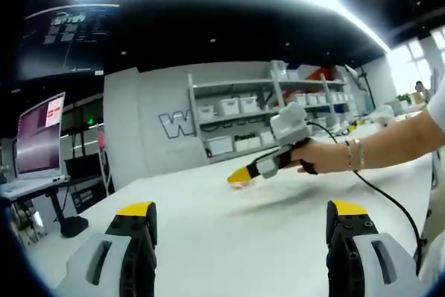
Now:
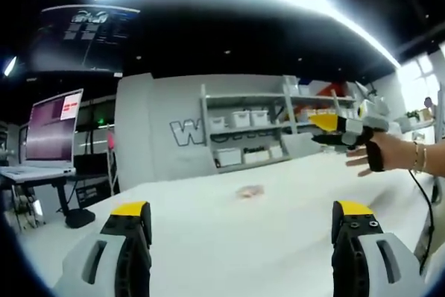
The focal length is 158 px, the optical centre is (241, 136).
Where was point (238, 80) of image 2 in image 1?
[225, 67]
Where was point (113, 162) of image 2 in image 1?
[106, 161]
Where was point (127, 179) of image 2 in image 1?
[120, 177]
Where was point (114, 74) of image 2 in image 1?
[95, 72]
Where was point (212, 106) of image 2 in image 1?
[200, 95]
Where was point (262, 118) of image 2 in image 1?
[251, 104]
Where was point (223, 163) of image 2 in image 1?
[214, 152]
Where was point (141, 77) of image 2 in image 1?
[127, 72]
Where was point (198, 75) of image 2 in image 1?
[184, 66]
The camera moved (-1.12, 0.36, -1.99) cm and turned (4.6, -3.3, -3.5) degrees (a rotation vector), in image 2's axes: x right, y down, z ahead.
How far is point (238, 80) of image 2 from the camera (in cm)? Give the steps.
Same point in image 1: (225, 67)
Lens distortion: small
Without the rotation = (225, 67) rotated by (-4.6, 3.3, 3.5) degrees = (238, 81)
Parallax in y = 81 - 80 = 1 px, too small to triangulate
Depth ≈ 353.9 cm
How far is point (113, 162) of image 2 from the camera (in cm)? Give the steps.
Same point in image 1: (106, 161)
Lens distortion: too large to triangulate
Depth ≈ 207.2 cm
